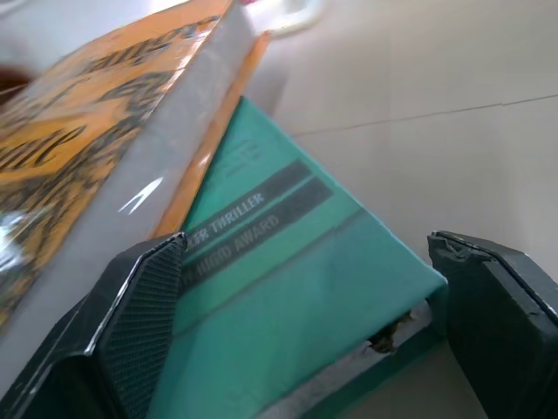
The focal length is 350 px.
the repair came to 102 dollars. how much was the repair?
102 dollars
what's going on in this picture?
a gripper's two dark jaws are on either side of a worn green book, with a thick orange and black book next to it on a pale surface.
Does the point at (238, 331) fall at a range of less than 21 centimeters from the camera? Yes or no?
yes
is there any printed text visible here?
yes, there's printed text on the covers.
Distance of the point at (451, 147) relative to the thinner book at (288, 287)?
8.7 centimeters
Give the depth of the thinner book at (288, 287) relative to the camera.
8.7 centimeters
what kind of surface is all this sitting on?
a pale, tile-like surface
